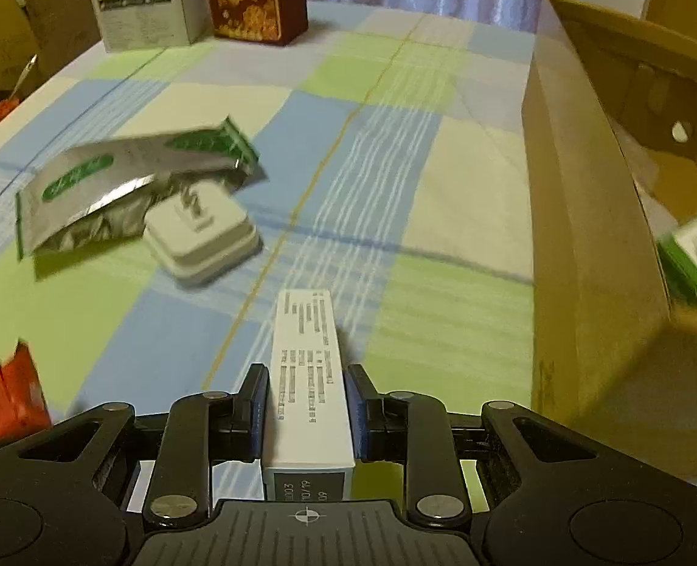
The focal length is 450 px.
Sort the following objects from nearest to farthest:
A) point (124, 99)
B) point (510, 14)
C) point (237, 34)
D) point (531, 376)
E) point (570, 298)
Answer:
point (570, 298) < point (531, 376) < point (124, 99) < point (237, 34) < point (510, 14)

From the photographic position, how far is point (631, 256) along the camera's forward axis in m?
0.135

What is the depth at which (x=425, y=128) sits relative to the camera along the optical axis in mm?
377

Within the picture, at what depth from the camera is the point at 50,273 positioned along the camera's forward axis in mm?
274

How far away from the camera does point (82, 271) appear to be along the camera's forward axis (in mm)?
276

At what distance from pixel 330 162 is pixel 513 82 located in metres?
0.249

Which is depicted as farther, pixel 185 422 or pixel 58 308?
pixel 58 308

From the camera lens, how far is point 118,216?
0.280 meters

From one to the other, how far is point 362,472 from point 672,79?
0.417 meters

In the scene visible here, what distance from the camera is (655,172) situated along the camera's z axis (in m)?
0.311

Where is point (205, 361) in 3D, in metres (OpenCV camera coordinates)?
(-0.078, 0.044, 0.239)

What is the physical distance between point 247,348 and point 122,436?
0.172 meters

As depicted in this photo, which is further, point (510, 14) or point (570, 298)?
point (510, 14)

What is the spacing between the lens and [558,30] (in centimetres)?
24.9

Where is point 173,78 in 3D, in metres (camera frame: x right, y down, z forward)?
(-0.191, -0.227, 0.442)

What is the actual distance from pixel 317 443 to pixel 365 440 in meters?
0.015

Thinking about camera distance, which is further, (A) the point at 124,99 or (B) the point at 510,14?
(B) the point at 510,14

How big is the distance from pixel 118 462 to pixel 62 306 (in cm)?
23.8

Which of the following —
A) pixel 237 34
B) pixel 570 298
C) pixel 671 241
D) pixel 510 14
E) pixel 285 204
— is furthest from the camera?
pixel 510 14

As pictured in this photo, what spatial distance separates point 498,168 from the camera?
1.134 ft

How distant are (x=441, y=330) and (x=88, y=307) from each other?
219mm

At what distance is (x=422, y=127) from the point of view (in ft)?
1.239

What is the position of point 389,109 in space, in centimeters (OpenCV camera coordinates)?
(4.0, -15.8, 39.5)
